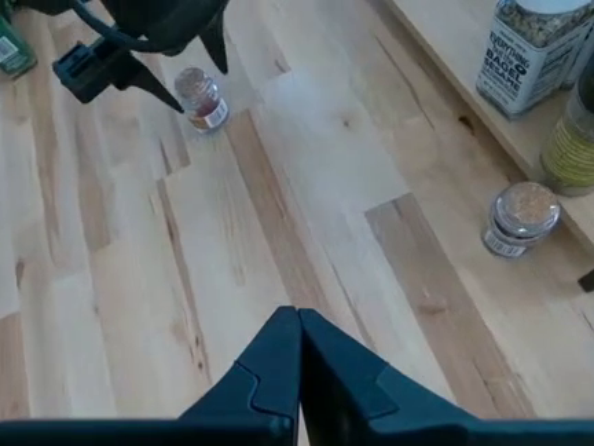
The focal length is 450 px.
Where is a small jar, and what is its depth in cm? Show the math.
Position in the image: (524, 211)
Opposite edges: (489, 248), (548, 190)
Apparent size = sqrt((548 - 489)^2 + (248 - 190)^2) = 83 px
Physical size: about 5.8 cm
Depth = focal length * physical size / apparent size = 450 * 5.8 / 83 = 31.4 cm
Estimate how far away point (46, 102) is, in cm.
55.2
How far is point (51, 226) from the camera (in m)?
0.481
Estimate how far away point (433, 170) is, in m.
0.381
